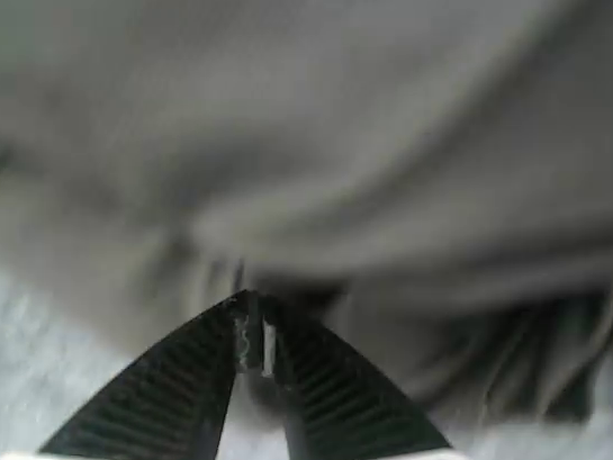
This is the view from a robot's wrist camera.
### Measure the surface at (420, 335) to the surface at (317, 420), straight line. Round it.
6 centimetres

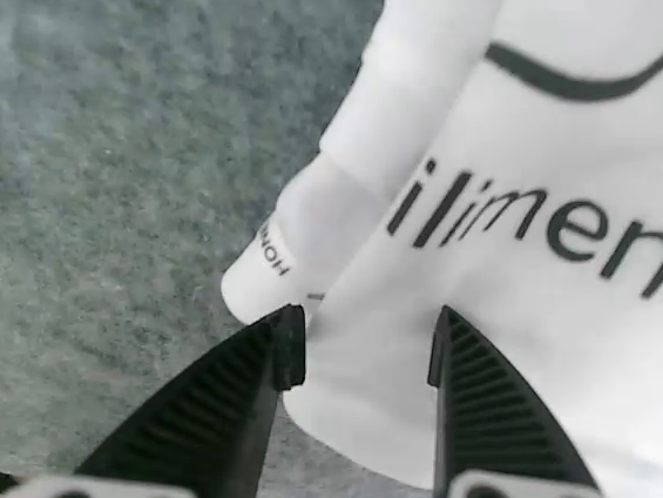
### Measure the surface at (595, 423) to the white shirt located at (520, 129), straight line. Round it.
8 centimetres

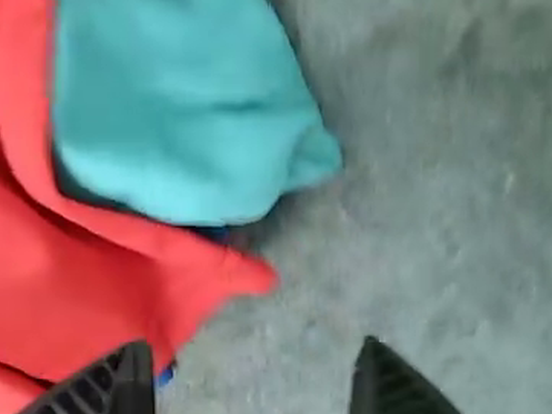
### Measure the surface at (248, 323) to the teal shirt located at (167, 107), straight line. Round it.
8 centimetres

